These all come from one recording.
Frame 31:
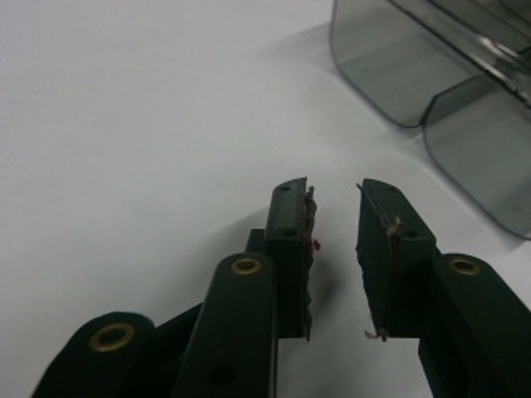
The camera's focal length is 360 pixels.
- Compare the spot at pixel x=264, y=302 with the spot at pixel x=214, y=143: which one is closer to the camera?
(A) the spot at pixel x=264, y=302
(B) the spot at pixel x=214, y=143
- A
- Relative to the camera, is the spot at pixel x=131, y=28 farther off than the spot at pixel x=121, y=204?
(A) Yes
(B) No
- A
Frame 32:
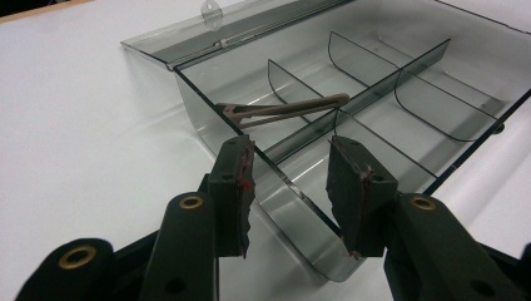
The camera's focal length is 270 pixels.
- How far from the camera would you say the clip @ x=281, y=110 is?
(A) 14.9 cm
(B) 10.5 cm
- A
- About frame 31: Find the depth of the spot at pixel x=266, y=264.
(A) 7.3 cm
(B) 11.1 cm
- A
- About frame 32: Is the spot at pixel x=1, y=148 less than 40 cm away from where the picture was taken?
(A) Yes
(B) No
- A
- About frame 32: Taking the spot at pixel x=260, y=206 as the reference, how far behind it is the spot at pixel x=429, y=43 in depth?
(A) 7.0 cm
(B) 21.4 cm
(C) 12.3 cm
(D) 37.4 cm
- A
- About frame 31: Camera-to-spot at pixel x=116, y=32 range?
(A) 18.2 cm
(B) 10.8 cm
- A
